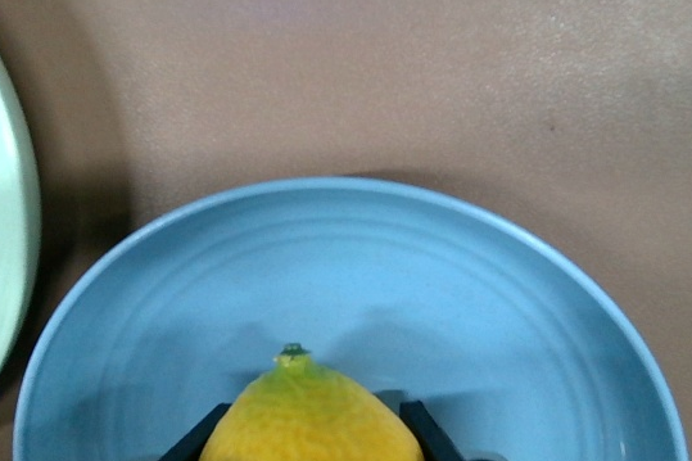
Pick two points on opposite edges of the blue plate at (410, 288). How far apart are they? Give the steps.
Actual span ≈ 16.4 cm
Edges: (52, 320), (659, 370)
Span in the image = √((659 - 52)² + (370 - 320)²) = 609 px
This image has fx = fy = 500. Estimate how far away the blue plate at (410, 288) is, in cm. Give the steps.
Depth = focal length · actual span / span in the image = 500 · 16.4 / 609 = 13.5 cm
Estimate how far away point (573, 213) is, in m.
0.149
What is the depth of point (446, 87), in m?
0.144
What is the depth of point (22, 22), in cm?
15.0
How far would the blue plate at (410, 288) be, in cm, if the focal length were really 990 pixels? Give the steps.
Depth = focal length · actual span / span in the image = 990 · 16.4 / 609 = 26.7 cm
